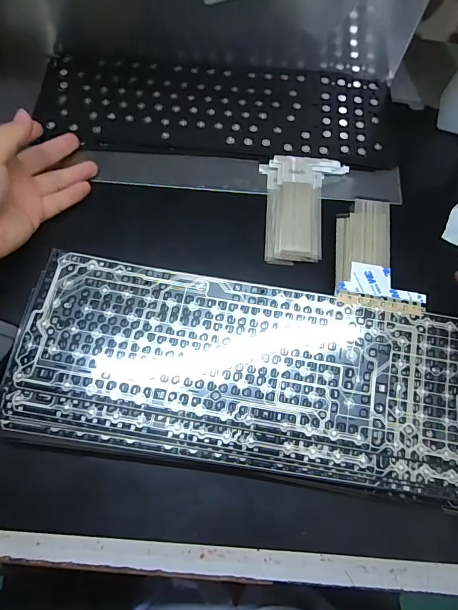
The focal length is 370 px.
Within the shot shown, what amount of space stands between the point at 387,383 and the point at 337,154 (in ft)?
0.834

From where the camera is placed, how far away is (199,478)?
0.287 meters

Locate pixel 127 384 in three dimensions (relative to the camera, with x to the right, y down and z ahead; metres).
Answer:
(-0.079, 0.063, 0.290)

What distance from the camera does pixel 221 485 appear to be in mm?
285

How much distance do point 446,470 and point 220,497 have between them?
17.3 cm

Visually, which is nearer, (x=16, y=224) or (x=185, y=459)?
(x=185, y=459)

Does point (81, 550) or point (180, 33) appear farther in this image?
point (180, 33)

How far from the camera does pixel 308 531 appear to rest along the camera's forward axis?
273 mm

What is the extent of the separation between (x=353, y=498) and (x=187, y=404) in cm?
15.1

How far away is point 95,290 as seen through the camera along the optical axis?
0.321m

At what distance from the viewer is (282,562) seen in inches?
10.55

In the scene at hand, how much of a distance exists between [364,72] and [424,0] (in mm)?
87

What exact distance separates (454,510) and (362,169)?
341mm

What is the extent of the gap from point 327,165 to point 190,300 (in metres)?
0.214

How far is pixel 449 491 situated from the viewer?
0.254m

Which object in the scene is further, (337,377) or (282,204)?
(282,204)

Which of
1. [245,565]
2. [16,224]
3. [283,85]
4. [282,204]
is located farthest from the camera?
[283,85]

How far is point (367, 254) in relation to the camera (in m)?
0.326

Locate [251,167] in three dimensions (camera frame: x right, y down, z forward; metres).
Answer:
(0.025, -0.145, 0.405)

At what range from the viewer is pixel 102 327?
30.8 cm

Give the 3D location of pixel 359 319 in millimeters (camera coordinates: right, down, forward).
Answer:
(108, 13, 299)

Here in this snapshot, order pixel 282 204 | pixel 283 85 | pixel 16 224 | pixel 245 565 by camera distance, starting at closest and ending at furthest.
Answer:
pixel 245 565
pixel 16 224
pixel 282 204
pixel 283 85

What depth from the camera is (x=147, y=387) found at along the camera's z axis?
0.947 feet
